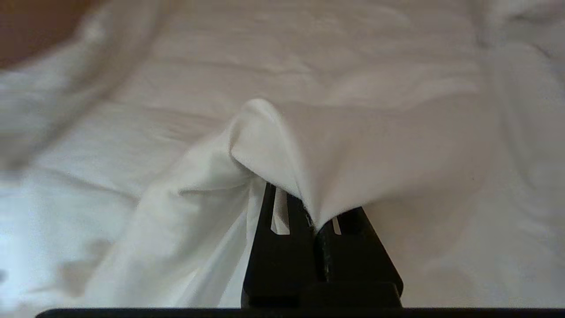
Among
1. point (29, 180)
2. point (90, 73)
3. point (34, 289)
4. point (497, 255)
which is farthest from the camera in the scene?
point (90, 73)

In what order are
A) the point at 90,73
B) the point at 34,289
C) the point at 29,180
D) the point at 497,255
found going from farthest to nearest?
the point at 90,73, the point at 29,180, the point at 34,289, the point at 497,255

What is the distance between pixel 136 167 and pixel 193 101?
280 millimetres

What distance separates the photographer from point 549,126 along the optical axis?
511 millimetres

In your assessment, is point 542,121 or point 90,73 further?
point 90,73

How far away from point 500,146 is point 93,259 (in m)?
0.78

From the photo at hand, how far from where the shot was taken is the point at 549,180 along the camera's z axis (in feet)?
1.47

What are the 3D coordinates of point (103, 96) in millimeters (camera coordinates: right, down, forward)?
(-508, -183, 806)

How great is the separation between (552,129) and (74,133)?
104.3 cm

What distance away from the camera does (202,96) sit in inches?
32.88

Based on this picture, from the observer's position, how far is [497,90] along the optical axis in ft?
2.15

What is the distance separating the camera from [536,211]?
17.28 inches

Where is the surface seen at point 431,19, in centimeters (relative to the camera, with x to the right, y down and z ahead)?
(51.9, -49.0, 97.3)

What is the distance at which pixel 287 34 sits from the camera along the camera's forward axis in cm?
101.1

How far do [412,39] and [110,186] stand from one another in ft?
3.06

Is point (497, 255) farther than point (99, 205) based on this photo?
No

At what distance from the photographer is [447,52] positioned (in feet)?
2.62

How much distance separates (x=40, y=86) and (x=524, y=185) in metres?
1.09

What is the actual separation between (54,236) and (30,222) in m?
0.08

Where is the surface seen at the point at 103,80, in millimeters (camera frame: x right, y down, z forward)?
(-515, -233, 816)

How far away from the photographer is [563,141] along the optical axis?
0.47 meters

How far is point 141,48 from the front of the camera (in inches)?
41.11

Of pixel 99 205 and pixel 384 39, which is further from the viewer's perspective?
pixel 384 39
